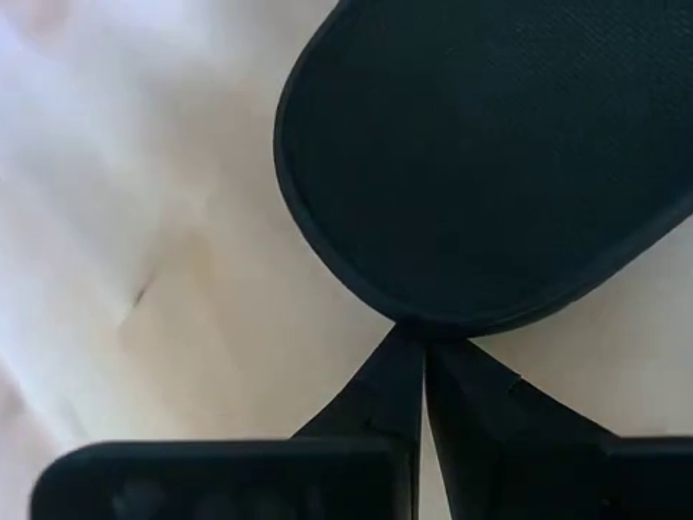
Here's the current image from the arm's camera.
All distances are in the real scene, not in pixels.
measured distance the spot at [159, 111] to the spot at [143, 262]: 0.048 metres
distance from camera to the spot at [143, 262]: 0.154 metres
the spot at [159, 111] depth value: 0.155 metres
the spot at [407, 340] depth (from camera): 0.092 metres
range the spot at [417, 71] to the spot at [179, 162]: 0.079 metres
the spot at [88, 211] observed depth: 0.165 metres
sensor-to-spot at [289, 418] distance: 0.130 metres
the spot at [179, 162] depth: 0.151 metres
